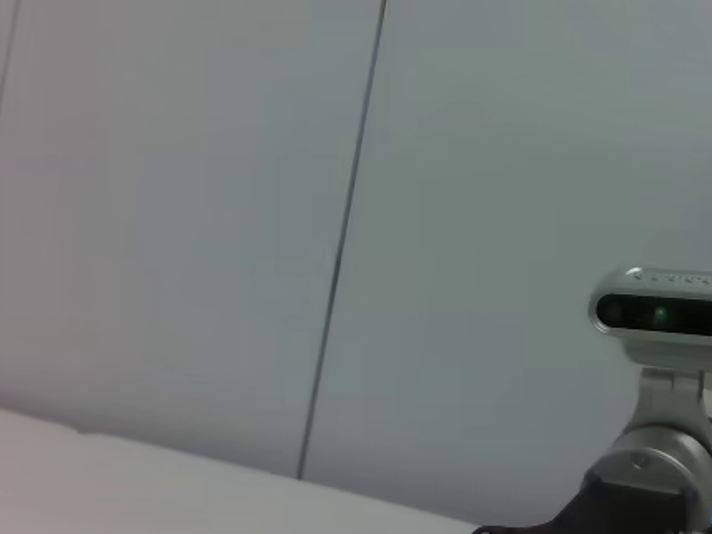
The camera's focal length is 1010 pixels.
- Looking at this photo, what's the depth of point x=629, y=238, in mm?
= 844
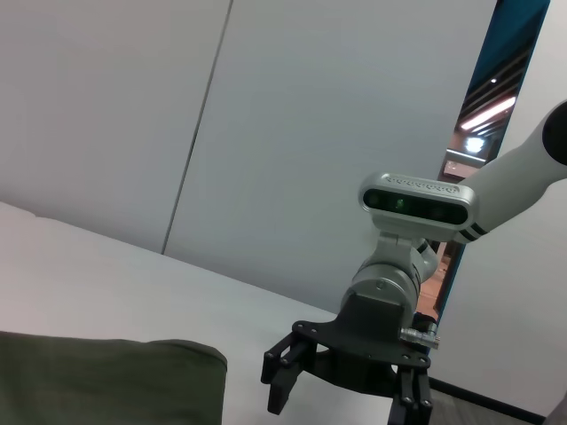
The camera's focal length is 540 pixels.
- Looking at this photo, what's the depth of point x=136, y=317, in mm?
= 565
